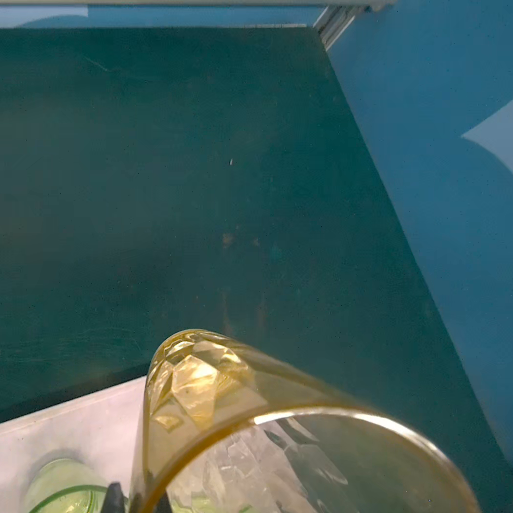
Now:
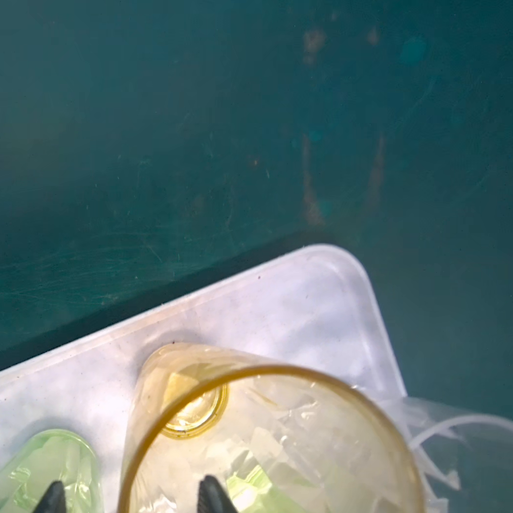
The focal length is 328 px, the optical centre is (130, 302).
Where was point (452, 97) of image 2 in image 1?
[294, 279]
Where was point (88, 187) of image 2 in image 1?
[98, 296]
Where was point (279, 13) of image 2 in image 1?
[210, 221]
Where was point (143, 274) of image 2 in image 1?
[128, 356]
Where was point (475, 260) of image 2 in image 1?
[312, 368]
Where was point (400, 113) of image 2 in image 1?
[271, 283]
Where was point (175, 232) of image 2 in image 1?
[150, 332]
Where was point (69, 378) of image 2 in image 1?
[72, 425]
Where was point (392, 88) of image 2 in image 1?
[266, 269]
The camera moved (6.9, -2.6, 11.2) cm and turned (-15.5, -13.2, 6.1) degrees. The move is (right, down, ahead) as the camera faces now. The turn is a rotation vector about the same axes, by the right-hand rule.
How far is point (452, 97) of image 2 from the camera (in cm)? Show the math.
Match in image 1: (294, 279)
Lens distortion: small, but non-square pixels can throw off triangulation
Depth: about 22.7 cm
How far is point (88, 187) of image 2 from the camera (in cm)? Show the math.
Match in image 1: (98, 296)
Lens distortion: small, but non-square pixels can throw off triangulation
Depth: about 22.3 cm
